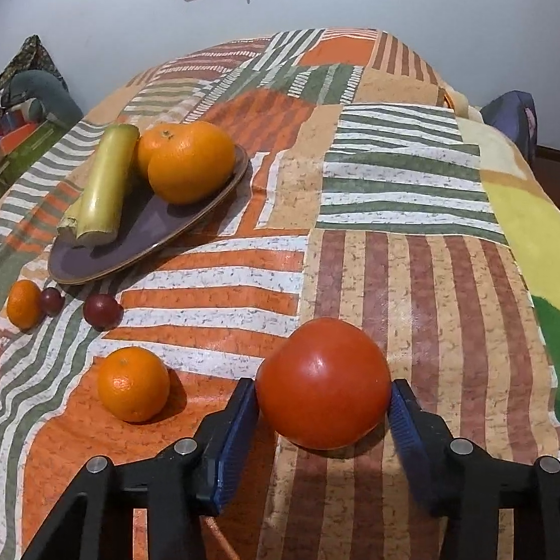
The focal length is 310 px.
[request] If a sheet slid horizontally across the camera's lens and covered the red fruit @ [325, 386] before the orange @ [132, 379], which side did it come in from, left or right?
(1) left
(2) right
[reply] (2) right
[request] Would pushing the red fruit @ [325, 386] to the right, as seen from the camera, move it toward the orange @ [132, 379]?
(1) yes
(2) no
[reply] (2) no
